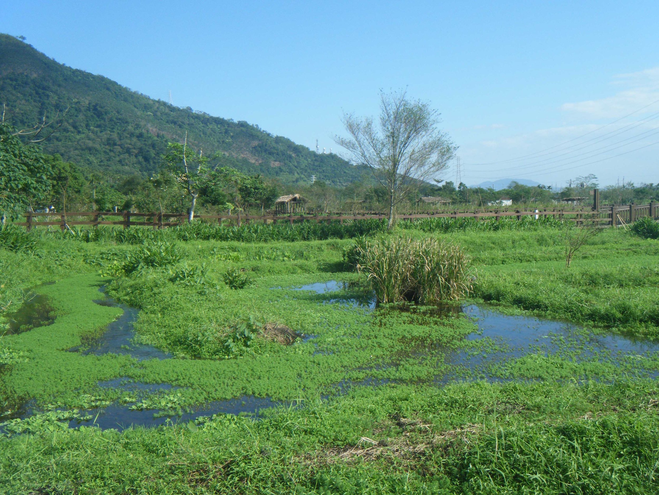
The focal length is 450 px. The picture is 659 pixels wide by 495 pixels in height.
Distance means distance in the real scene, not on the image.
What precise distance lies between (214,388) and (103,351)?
2.23m

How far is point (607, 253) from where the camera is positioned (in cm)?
1380

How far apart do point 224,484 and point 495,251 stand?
1415cm

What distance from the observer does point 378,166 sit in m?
20.7

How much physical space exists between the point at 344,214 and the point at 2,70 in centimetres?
7149

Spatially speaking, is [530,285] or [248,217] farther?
[248,217]

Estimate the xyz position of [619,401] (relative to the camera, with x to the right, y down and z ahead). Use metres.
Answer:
(2.32, 1.23, 3.59)

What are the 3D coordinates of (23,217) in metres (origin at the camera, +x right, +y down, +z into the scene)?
(-10.67, -1.06, 15.69)

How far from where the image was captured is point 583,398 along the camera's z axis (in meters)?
3.65

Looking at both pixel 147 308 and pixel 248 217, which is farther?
pixel 248 217

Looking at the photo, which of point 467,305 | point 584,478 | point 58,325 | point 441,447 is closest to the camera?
point 584,478

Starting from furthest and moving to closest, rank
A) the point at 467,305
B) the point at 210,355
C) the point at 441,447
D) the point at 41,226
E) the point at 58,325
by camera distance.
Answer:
the point at 41,226 → the point at 467,305 → the point at 58,325 → the point at 210,355 → the point at 441,447

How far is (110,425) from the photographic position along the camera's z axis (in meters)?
3.94

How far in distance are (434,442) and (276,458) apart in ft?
3.50

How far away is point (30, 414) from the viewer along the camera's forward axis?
4.12 meters

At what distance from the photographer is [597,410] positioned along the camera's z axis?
3410 millimetres

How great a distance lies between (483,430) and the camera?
3070 millimetres

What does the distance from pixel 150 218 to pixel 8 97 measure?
54.8 m

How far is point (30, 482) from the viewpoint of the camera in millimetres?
2559

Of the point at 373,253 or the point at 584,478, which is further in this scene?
the point at 373,253

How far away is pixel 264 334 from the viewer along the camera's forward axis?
6125mm

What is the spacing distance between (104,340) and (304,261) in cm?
785

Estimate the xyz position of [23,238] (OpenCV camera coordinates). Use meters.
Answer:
(-8.67, -0.25, 12.75)
